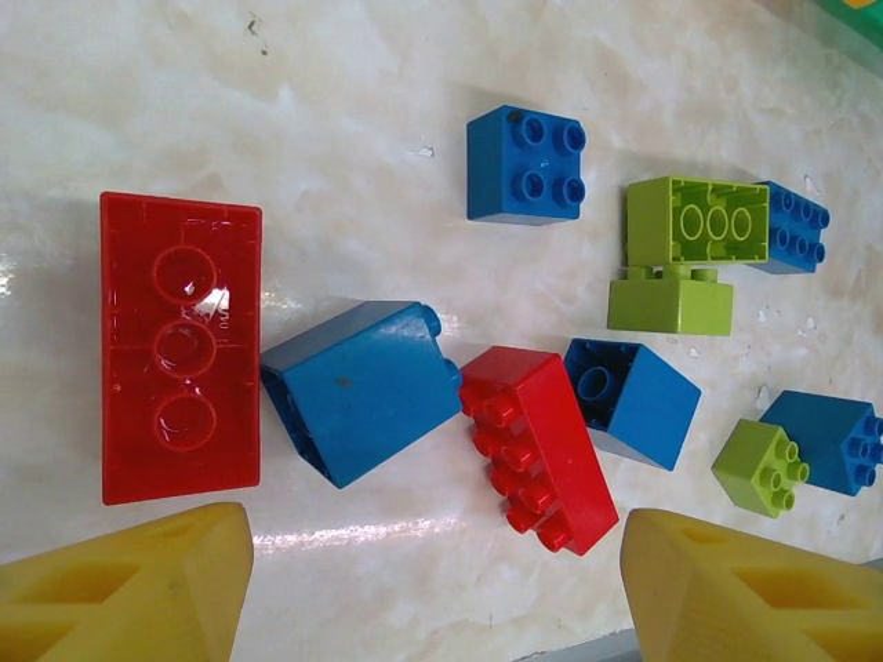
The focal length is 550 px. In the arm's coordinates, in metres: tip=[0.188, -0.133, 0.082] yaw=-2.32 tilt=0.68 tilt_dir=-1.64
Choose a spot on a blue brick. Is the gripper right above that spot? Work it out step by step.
Blue brick: pixel (362, 388)
Where the gripper would land: (346, 474)
Offset right in the image: about 0.004 m
Offset up in the image: about 0.020 m
Image right, in the arm's axes = (cos(yaw), sin(yaw)) = (cos(-2.32), sin(-2.32)) = (-0.681, -0.732)
Image up, in the arm's axes = (-sin(yaw), cos(yaw)) = (0.732, -0.681)
Move = offset right * image right + offset up * image up = 0.004 * (-0.681, -0.732) + 0.020 * (0.732, -0.681) = (0.012, -0.017) m
New position = tip + move = (0.188, -0.133) + (0.012, -0.017) = (0.200, -0.150) m
Length of the move = sqrt(0.012^2 + (-0.017)^2) = 0.021 m
Lined up (within 0.02 m)? 0.021 >= 0.02, so no
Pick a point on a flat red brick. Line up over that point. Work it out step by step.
Flat red brick: pixel (181, 364)
Where the gripper would land: (346, 474)
Offset right in the image: about -0.034 m
Offset up in the image: about 0.027 m
Image right, in the arm's axes = (cos(yaw), sin(yaw)) = (cos(-2.32), sin(-2.32)) = (-0.681, -0.732)
Image up, in the arm's axes = (-sin(yaw), cos(yaw)) = (0.732, -0.681)
Move = offset right * image right + offset up * image up = -0.034 * (-0.681, -0.732) + 0.027 * (0.732, -0.681) = (0.043, 0.007) m
New position = tip + move = (0.188, -0.133) + (0.043, 0.007) = (0.231, -0.126) m
Length of the move = sqrt(0.043^2 + 0.007^2) = 0.044 m
Lined up already (within 0.02 m)? 0.044 >= 0.02, so no
